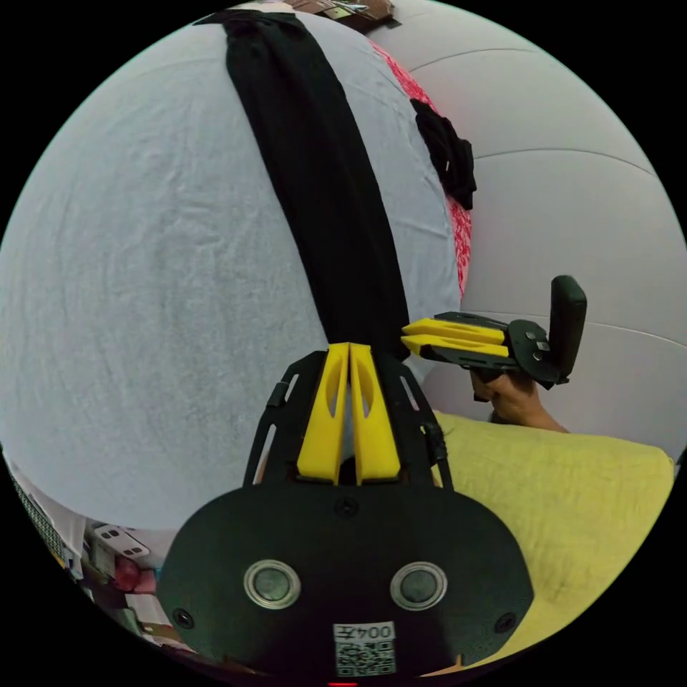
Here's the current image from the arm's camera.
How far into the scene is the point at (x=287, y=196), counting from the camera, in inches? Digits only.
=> 7.1
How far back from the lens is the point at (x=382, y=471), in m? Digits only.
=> 0.061
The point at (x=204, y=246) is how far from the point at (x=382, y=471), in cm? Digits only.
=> 21.4
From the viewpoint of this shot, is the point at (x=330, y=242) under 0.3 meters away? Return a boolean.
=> True
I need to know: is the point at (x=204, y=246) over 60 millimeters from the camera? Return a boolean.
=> True
